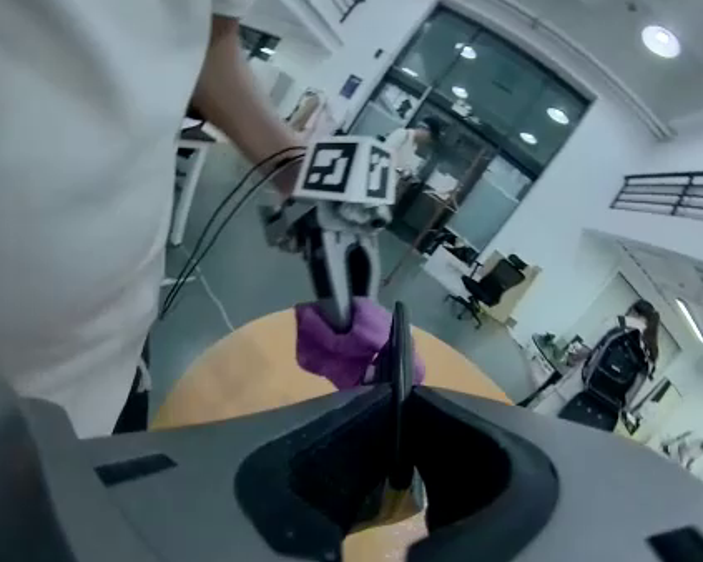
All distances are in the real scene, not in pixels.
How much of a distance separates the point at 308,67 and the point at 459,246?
4.218 meters

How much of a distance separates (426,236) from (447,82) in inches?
108.46

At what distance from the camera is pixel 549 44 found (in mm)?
2139

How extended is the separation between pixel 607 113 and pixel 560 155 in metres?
1.174

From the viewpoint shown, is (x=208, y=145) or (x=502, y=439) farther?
(x=208, y=145)

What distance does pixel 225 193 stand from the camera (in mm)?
2555

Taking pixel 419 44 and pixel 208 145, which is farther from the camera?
pixel 419 44

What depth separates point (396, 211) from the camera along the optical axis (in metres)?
4.355

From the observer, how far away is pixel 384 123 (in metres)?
3.848

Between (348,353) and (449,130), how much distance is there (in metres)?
4.475

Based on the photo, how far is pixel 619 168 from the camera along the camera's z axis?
236.0cm

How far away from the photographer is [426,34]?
3.025 m

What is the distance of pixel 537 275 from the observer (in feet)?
11.467

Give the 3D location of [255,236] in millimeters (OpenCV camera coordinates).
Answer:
(-938, -412, 2404)

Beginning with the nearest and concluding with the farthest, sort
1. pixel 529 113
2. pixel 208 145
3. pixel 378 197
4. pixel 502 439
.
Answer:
1. pixel 502 439
2. pixel 378 197
3. pixel 208 145
4. pixel 529 113

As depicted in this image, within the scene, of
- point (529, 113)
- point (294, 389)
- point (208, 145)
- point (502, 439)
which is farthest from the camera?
point (529, 113)

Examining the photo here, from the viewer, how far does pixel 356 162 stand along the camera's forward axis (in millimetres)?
199

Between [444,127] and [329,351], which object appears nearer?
[329,351]

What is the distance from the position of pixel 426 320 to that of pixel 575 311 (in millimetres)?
3213

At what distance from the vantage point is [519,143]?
3156 mm

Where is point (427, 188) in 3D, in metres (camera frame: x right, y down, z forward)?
(1.289, -1.609, 4.011)

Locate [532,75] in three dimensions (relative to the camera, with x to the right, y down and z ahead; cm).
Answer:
(283.3, -343.4, 264.2)

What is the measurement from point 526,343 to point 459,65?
5.187 meters
